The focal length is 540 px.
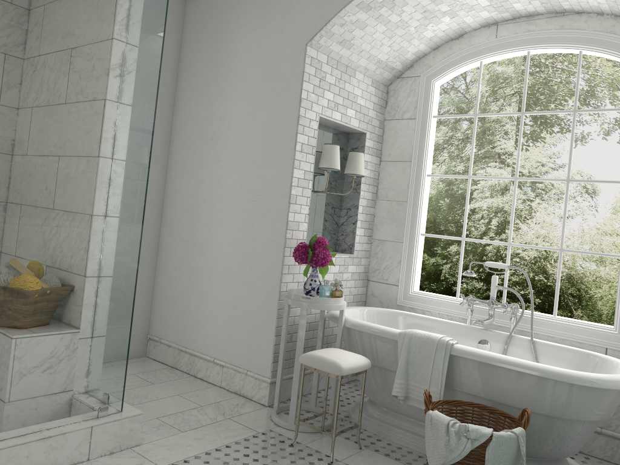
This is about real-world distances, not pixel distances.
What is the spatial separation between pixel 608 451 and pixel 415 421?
1345 millimetres

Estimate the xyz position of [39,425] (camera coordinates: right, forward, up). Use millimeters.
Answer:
(-1394, 2759, -1111)

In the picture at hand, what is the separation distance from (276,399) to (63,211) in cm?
204

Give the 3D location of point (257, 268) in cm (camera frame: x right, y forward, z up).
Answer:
(-41, 420, -46)

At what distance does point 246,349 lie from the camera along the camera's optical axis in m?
4.20

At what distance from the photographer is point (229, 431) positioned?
350cm

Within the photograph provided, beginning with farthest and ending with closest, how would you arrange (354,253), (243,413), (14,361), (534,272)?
1. (534,272)
2. (354,253)
3. (243,413)
4. (14,361)

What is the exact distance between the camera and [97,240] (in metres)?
2.94

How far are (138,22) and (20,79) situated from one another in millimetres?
766

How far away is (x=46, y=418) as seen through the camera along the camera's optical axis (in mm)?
2786

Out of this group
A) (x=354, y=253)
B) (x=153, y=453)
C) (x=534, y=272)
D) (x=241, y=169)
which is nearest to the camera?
(x=153, y=453)

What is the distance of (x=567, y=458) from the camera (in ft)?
11.3

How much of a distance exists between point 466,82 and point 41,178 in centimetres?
870

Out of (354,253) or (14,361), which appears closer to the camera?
(14,361)

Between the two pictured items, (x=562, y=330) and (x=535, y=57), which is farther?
(x=535, y=57)

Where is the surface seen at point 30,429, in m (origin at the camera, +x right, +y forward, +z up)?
(-1.42, 2.73, -1.12)

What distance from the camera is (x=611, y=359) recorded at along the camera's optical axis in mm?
3383

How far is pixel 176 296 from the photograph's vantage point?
4785mm

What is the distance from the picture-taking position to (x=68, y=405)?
287cm

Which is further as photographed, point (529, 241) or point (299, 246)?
point (529, 241)

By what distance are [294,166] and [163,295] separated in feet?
6.09

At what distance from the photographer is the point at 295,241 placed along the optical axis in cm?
413

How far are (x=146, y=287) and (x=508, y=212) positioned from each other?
660cm
